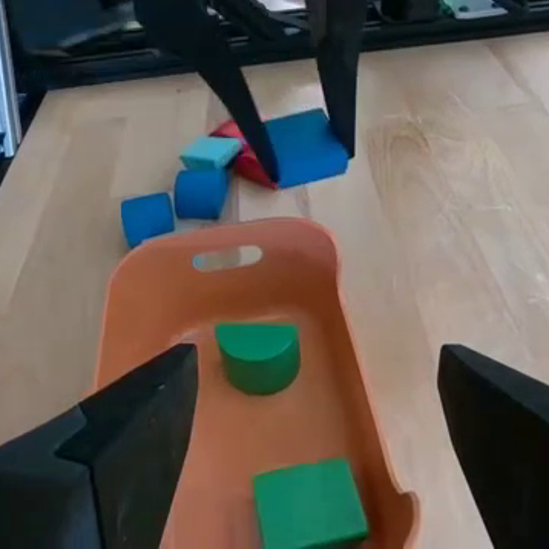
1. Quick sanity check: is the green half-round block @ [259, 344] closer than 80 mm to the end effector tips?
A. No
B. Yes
A
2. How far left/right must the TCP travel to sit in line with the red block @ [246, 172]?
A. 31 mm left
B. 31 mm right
A
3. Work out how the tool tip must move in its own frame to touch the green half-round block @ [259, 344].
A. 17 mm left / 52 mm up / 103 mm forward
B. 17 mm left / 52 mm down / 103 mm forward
B
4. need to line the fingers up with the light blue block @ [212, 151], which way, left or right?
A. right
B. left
B
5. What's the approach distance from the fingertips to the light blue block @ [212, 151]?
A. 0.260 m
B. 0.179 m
A
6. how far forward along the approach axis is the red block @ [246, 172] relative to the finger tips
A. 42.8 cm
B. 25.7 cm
B
